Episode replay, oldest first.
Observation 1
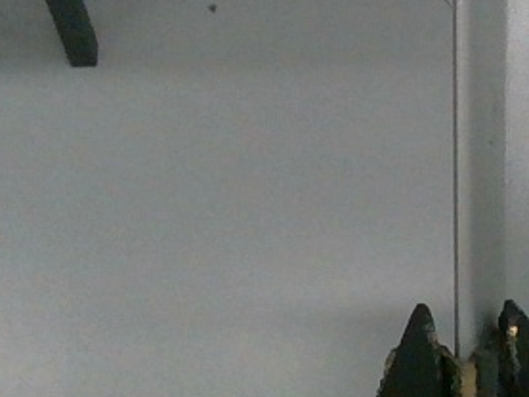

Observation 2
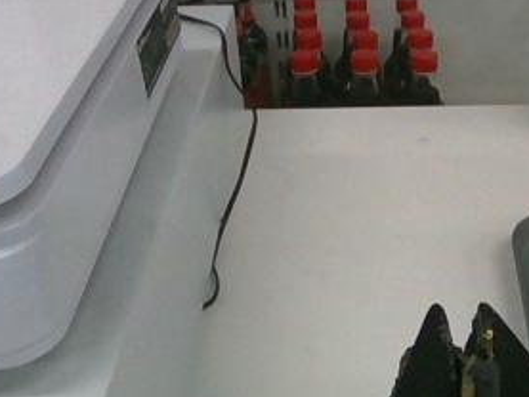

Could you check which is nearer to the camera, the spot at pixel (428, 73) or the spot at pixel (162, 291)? The spot at pixel (162, 291).
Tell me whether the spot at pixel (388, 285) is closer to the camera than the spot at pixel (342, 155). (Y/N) Y.
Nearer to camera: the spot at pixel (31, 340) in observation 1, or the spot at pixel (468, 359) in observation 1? The spot at pixel (468, 359) in observation 1.
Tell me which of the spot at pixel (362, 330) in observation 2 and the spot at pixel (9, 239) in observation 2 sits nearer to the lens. The spot at pixel (9, 239) in observation 2.
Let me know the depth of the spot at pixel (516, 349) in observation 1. About 8.1 cm.
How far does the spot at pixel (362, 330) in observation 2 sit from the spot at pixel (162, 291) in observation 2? About 13.7 cm.
